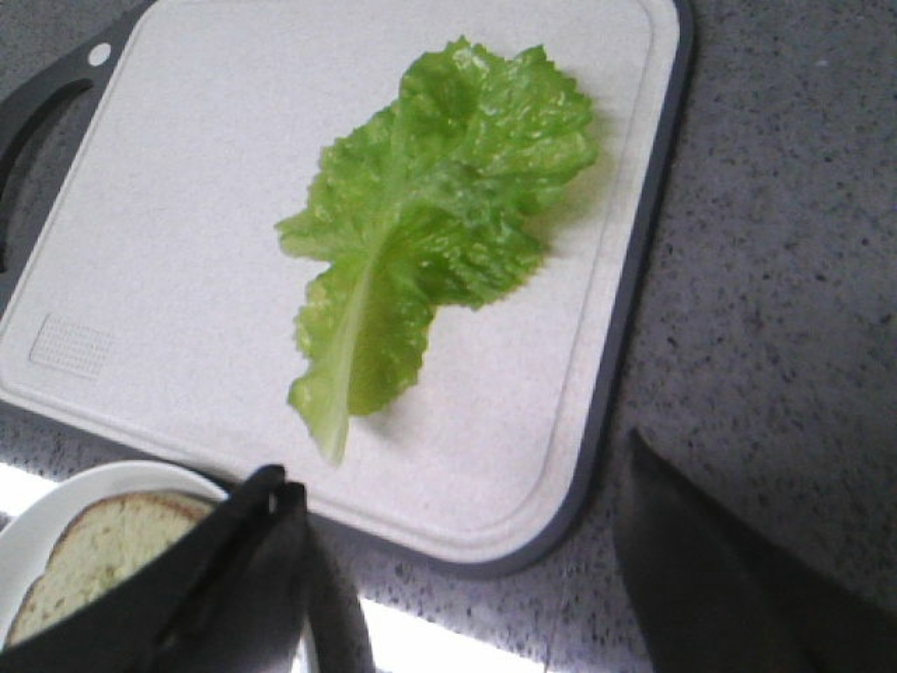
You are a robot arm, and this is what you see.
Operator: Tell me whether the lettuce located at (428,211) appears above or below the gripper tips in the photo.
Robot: In the photo, the lettuce located at (428,211) is above the gripper tips.
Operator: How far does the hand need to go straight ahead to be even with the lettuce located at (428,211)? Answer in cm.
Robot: I'd say 15.4 centimetres.
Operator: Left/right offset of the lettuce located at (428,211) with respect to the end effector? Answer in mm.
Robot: Maybe 10 millimetres to the left.
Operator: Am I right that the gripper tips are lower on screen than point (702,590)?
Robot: No.
